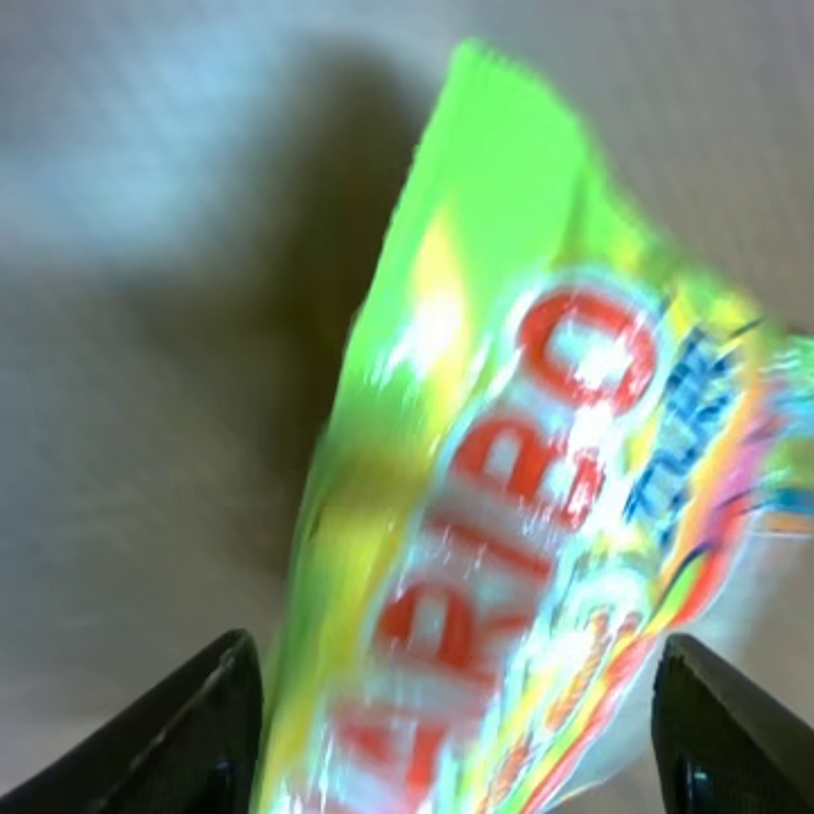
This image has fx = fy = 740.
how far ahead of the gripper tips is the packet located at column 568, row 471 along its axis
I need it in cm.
Approximately 2.3 cm
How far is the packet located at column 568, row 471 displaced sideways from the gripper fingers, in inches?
Right: 0.7 in
